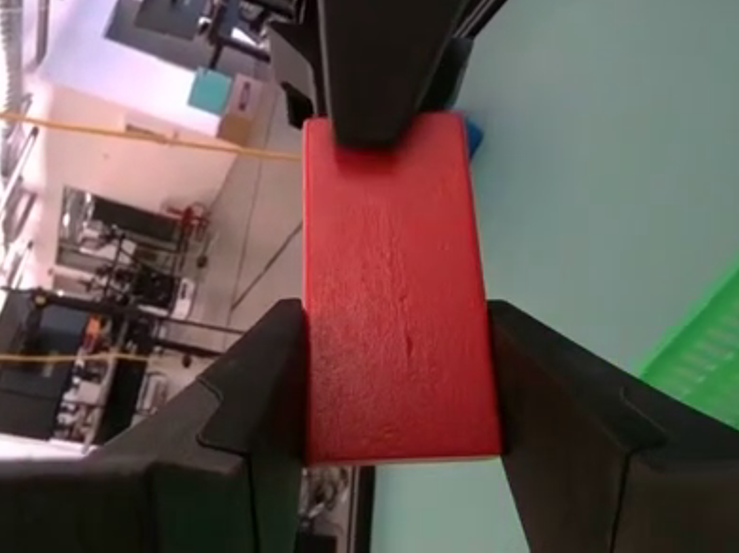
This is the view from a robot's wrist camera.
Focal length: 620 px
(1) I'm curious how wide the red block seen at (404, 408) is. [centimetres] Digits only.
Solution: 2.9
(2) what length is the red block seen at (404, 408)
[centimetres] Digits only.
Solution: 5.2
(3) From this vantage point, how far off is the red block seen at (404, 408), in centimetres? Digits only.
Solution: 9.1
